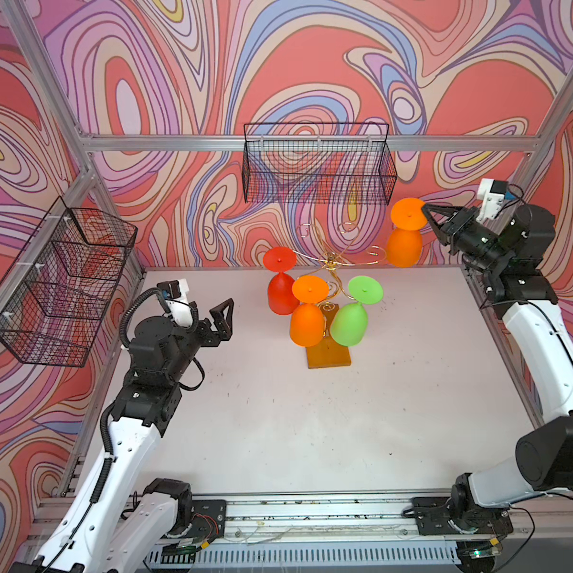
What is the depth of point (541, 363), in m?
0.487
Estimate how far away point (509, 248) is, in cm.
57.2
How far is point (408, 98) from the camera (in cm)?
88.3
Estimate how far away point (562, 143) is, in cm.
88.5
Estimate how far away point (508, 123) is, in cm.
92.2
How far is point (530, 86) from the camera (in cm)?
85.2
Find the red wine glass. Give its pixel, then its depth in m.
(282, 259), 0.786 m
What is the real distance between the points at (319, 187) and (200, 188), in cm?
35.8
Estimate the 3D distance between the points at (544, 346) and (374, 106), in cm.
70.6
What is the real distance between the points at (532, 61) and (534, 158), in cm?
24.2
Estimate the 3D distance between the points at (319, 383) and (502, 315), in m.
0.518
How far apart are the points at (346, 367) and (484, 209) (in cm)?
53.2
